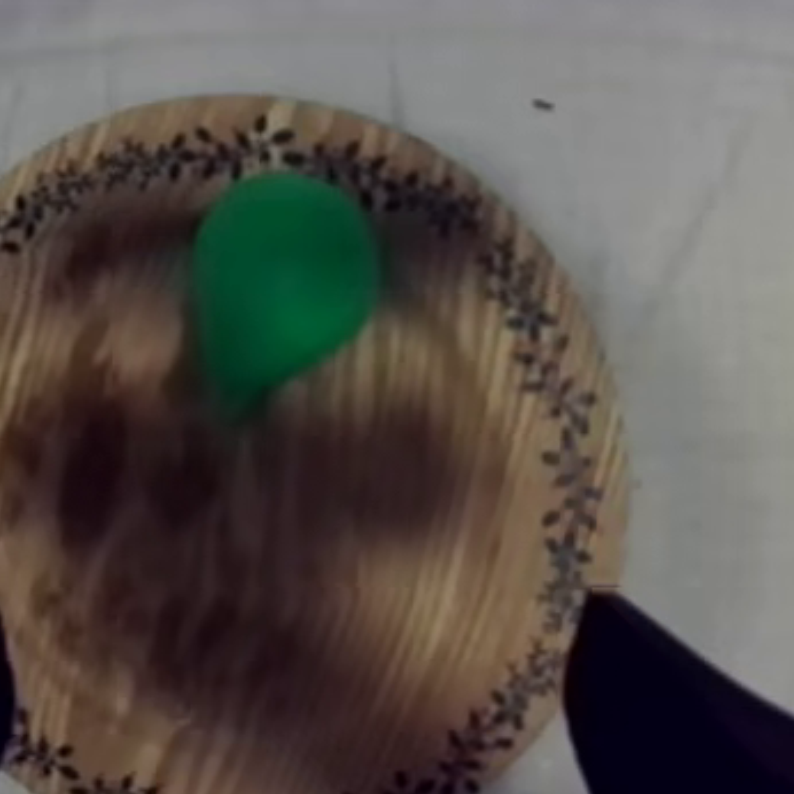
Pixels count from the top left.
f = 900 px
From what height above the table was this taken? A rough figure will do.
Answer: It's 337 millimetres up.
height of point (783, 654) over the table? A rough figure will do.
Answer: It's 0 millimetres up.
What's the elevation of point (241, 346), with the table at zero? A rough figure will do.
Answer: Its height is 44 millimetres.
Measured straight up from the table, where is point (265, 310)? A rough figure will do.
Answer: It's 54 millimetres up.
